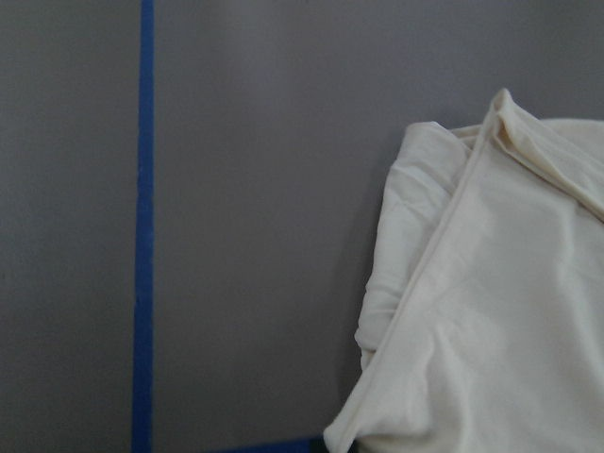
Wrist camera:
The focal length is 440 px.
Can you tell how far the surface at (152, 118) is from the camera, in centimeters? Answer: About 27.3 cm
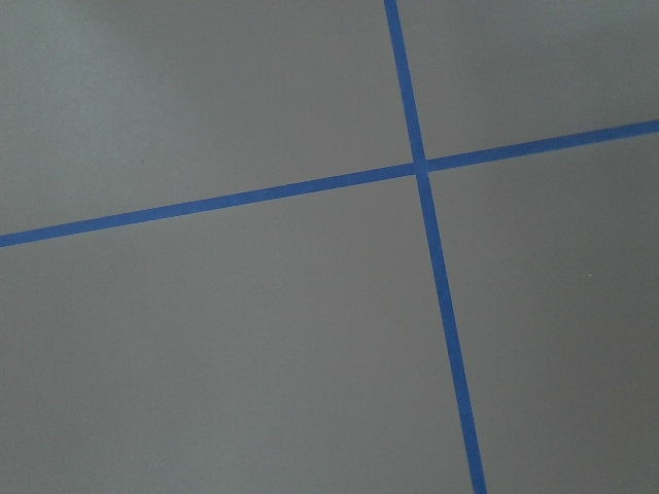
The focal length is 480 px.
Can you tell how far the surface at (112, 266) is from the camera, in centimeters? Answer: About 39.7 cm
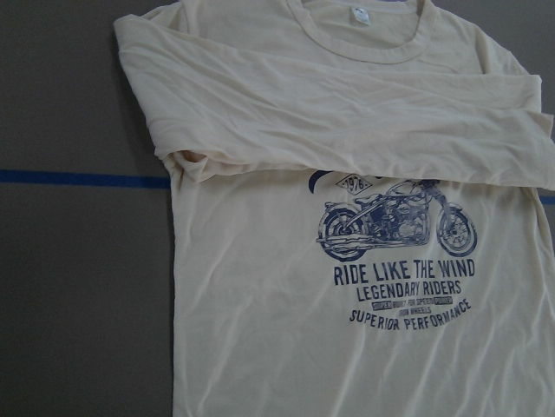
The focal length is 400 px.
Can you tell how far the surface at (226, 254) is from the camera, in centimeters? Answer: About 32.6 cm
